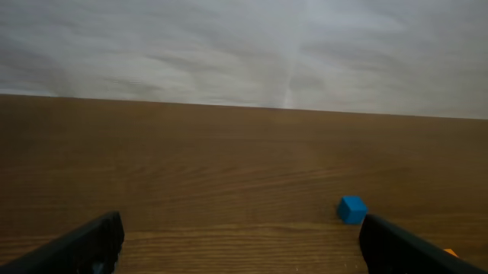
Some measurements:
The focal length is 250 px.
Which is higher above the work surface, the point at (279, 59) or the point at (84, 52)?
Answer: It's the point at (279, 59).
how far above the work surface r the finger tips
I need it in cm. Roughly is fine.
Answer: The drop is 18 cm.
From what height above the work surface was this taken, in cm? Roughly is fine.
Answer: It's 26 cm up.
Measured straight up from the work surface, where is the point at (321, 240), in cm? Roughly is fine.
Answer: It's 0 cm up.
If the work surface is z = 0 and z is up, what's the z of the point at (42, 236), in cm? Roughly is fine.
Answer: Its height is 0 cm.
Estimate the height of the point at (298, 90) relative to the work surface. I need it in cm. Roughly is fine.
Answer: Its height is 5 cm.
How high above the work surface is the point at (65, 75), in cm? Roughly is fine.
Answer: It's 5 cm up.
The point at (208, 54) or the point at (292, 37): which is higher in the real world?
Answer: It's the point at (292, 37).
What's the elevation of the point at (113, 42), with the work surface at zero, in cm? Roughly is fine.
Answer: It's 13 cm up.
